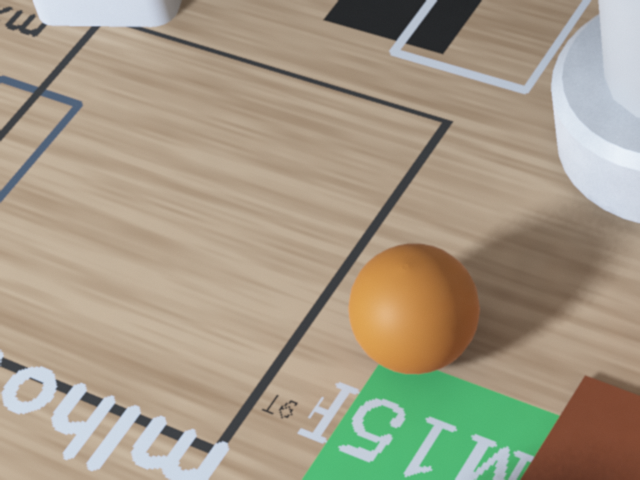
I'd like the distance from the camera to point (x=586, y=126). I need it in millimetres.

Roughly 648 millimetres

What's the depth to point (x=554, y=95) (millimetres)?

Roughly 664 millimetres

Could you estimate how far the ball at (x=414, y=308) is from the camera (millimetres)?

Roughly 605 millimetres

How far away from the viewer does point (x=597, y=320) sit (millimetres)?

Roughly 637 millimetres

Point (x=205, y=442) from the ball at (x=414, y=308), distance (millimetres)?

Roughly 86 millimetres

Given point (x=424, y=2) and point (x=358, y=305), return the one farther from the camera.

Point (x=424, y=2)

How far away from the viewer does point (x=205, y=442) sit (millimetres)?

Roughly 632 millimetres

